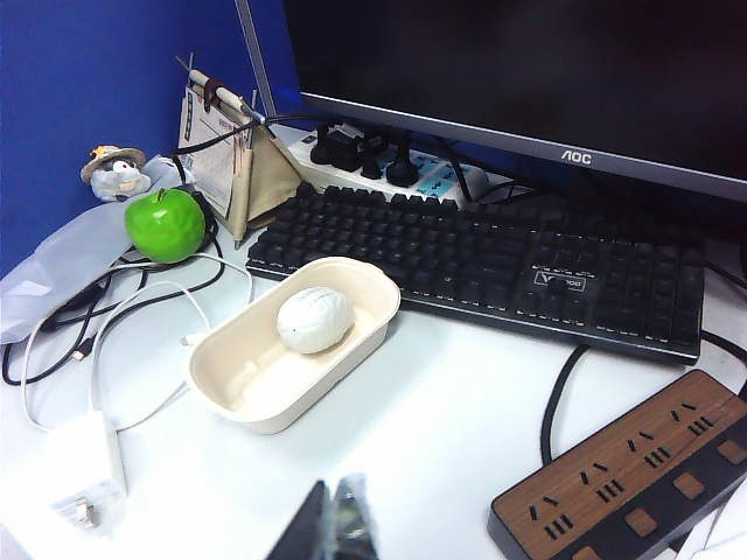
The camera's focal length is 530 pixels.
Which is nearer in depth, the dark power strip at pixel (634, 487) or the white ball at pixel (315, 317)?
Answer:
Of the dark power strip at pixel (634, 487) and the white ball at pixel (315, 317), the camera is closer to the dark power strip.
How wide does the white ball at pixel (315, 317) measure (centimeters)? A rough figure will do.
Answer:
The white ball at pixel (315, 317) is approximately 7 cm in width.
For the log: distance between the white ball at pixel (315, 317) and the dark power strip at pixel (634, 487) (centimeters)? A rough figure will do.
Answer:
The white ball at pixel (315, 317) and the dark power strip at pixel (634, 487) sit about 26 cm from each other.
